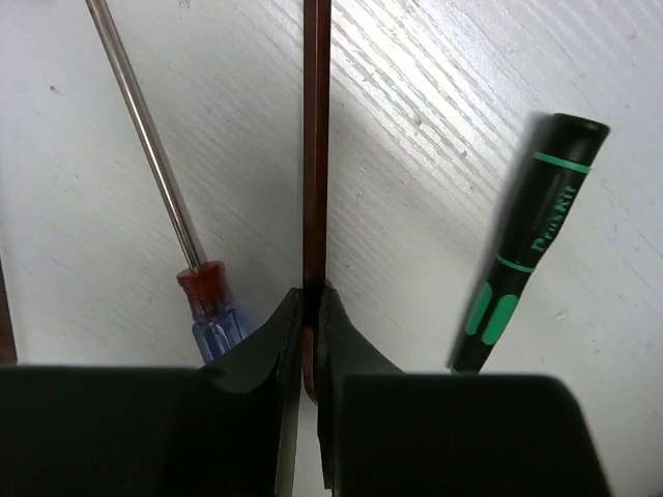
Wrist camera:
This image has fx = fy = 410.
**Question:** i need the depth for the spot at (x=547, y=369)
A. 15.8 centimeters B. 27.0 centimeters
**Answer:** A

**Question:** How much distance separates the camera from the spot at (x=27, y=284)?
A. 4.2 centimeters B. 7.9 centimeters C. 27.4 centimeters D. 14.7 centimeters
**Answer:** D

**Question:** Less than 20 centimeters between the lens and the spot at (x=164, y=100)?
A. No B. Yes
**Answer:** B

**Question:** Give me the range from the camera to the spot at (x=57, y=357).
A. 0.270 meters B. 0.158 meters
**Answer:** B

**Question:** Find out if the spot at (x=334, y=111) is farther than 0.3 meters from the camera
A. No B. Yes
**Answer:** A

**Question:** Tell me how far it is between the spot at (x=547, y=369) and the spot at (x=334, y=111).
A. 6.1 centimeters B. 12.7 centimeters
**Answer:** B

